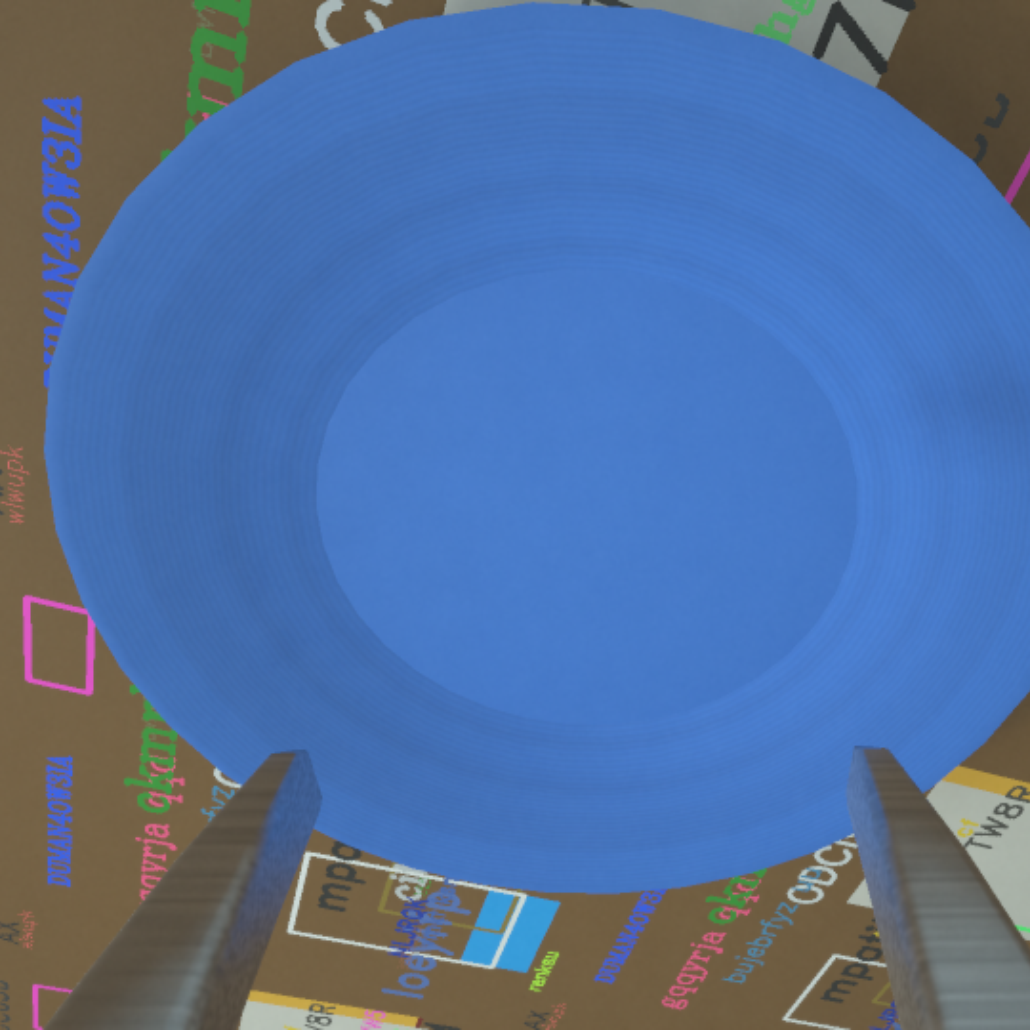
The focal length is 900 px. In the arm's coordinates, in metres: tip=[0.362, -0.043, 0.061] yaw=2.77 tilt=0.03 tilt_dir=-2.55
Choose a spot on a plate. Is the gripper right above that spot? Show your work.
Plate: pixel (575, 445)
Spot straight below the gripper: (598, 479)
Offset right in the image ~ -0.005 m
Offset up in the image ~ 0.008 m
Image right, in the arm's axes = (cos(yaw), sin(yaw)) = (cos(2.77), sin(2.77)) = (-0.932, 0.363)
Image up, in the arm's axes = (-sin(yaw), cos(yaw)) = (-0.363, -0.932)
Move = offset right * image right + offset up * image up = -0.005 * (-0.932, 0.363) + 0.008 * (-0.363, -0.932) = (0.002, -0.009) m
New position = tip + move = (0.362, -0.043) + (0.002, -0.009) = (0.364, -0.052) m
Distance to move = sqrt(0.002**2 + (-0.009)**2) = 0.009 m
Lined up (within 0.02 m)? 0.009 < 0.02, so yes
